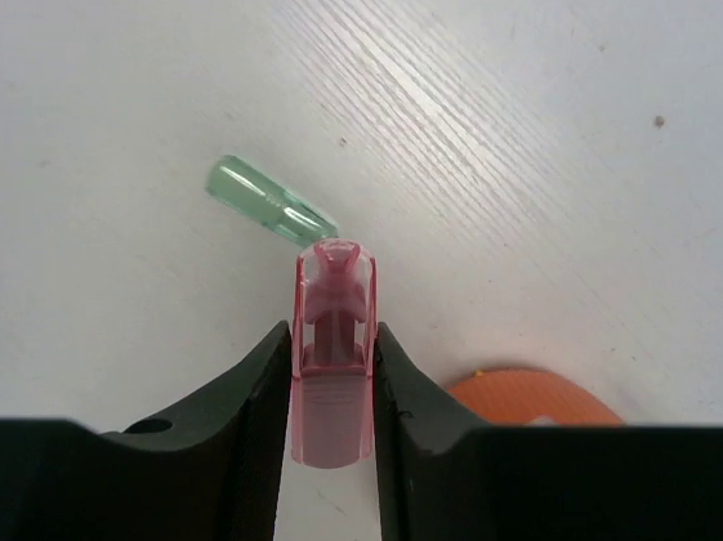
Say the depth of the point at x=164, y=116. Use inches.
About 12.0 inches.
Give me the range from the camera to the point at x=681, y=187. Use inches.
About 12.1 inches.
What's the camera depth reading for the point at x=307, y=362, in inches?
About 5.6 inches.
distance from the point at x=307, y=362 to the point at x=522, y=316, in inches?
About 8.6 inches.
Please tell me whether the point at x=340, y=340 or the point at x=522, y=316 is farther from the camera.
The point at x=522, y=316.
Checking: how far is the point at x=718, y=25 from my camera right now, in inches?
About 11.4 inches.
